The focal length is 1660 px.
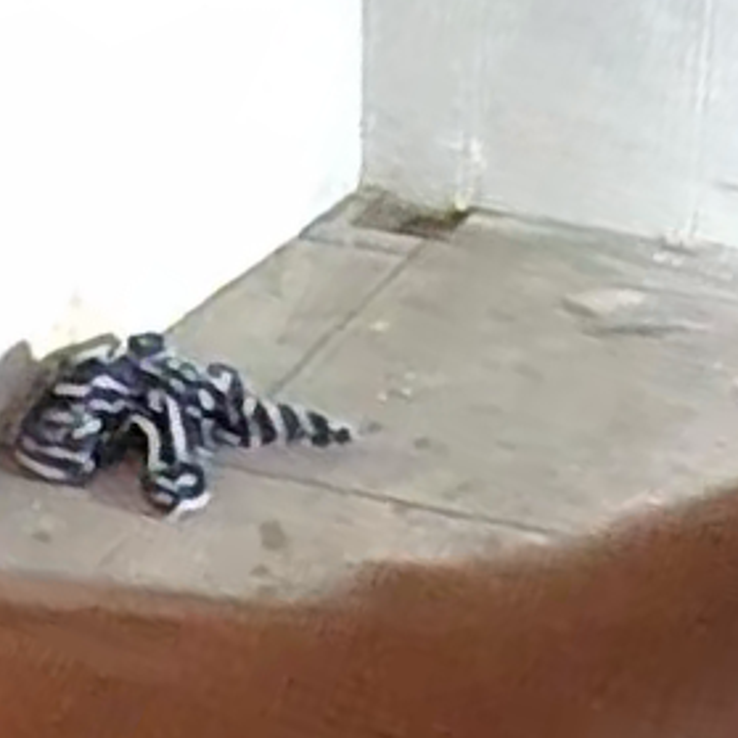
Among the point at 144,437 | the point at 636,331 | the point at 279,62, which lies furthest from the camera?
the point at 279,62

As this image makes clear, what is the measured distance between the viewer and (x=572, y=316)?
1624mm

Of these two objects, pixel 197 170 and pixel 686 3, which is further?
pixel 197 170

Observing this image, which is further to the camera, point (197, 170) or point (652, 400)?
point (197, 170)

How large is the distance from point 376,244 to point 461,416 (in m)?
0.44

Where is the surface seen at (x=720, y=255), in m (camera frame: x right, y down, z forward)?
(0.383, -0.124, 1.817)

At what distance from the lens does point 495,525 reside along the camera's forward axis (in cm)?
131.0

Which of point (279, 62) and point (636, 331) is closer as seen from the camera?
point (636, 331)

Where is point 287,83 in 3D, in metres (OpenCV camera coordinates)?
(-0.090, -0.314, 1.822)

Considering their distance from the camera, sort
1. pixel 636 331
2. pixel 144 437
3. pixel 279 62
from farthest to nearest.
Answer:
pixel 279 62 → pixel 636 331 → pixel 144 437

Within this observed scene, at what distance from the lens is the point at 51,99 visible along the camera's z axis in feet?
5.69

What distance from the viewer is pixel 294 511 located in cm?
129.6

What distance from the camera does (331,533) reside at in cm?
128.0

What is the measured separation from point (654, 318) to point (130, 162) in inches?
24.02

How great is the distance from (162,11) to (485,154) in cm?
42.3

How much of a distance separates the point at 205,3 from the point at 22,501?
1.985 ft

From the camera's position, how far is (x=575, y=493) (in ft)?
4.38

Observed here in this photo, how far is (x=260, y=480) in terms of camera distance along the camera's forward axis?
4.353 ft

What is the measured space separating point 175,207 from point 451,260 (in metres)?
0.34

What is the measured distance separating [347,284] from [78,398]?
0.44 m

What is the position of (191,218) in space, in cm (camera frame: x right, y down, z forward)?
(-21.1, -18.0, 197.3)

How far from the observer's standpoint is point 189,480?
1313 millimetres

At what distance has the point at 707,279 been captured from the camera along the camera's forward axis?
176.4cm
